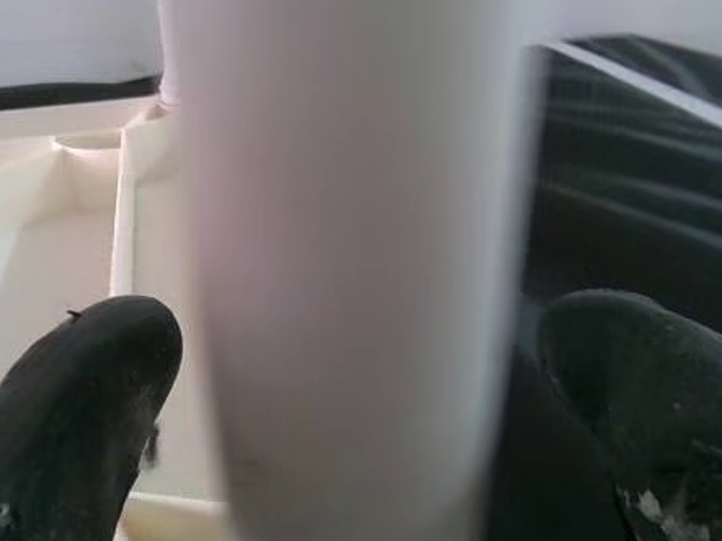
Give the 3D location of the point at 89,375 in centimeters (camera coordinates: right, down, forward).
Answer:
(-3.1, 1.2, 7.2)

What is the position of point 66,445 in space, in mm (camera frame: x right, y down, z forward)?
(-30, 18, 65)

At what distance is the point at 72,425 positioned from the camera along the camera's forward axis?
6.7cm

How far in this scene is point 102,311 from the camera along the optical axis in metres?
0.087

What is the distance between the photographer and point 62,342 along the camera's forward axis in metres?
0.077

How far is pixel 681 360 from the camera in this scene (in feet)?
0.248

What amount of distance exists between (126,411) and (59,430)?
0.048ft

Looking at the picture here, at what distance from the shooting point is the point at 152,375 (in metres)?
0.088

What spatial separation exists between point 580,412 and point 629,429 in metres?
0.011

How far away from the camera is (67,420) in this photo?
0.066 m

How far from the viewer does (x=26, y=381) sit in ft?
0.226

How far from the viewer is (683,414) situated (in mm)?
72

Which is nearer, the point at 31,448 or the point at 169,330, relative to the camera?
the point at 31,448

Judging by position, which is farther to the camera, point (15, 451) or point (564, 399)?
point (564, 399)

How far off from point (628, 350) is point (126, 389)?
62 mm

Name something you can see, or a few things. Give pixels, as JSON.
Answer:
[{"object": "leg", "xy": [345, 232]}]
